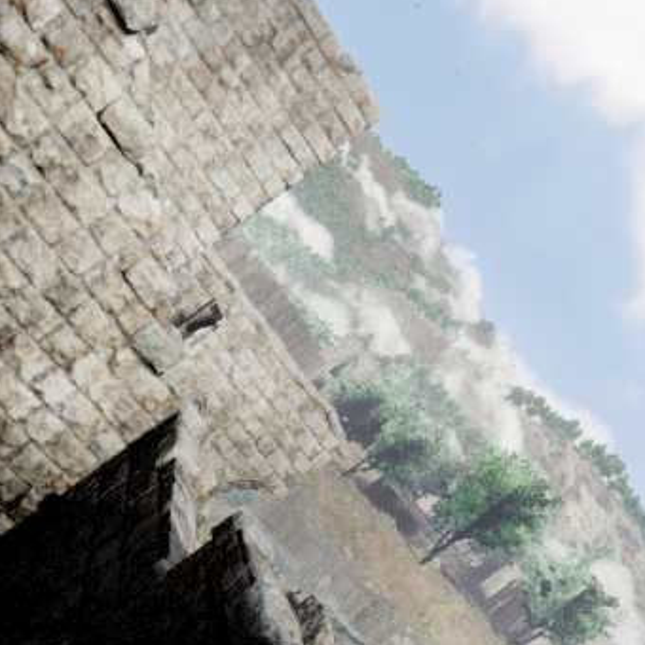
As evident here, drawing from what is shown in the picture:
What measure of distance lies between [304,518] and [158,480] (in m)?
34.9

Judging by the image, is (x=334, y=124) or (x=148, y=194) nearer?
(x=148, y=194)

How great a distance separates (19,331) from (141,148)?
2803mm

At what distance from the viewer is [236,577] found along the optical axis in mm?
4239

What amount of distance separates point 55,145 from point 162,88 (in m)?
5.32

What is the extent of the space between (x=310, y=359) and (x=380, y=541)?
15.1 meters

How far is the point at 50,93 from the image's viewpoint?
708 centimetres

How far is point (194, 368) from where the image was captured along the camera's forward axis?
45.7ft

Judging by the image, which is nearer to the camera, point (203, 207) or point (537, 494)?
point (203, 207)

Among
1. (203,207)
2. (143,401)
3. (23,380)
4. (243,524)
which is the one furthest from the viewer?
(203,207)

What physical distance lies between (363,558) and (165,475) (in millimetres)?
40072

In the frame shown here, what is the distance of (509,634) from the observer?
202 feet

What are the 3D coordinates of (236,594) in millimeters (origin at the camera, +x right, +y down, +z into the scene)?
(-607, 1887, 4089)

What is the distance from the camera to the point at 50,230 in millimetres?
7440

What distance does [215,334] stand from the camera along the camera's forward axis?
45.7 feet

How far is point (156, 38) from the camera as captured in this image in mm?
11813

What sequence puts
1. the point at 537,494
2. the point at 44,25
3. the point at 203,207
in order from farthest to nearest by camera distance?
the point at 537,494 → the point at 203,207 → the point at 44,25

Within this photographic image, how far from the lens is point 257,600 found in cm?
389

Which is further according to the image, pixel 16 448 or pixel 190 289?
pixel 190 289

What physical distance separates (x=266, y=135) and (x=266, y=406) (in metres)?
6.13

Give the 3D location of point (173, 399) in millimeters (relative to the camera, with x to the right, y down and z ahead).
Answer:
(-2146, 1105, 8503)

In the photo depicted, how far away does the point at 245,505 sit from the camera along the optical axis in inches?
1348

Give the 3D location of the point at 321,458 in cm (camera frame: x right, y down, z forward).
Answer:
(-7, 335, 1481)
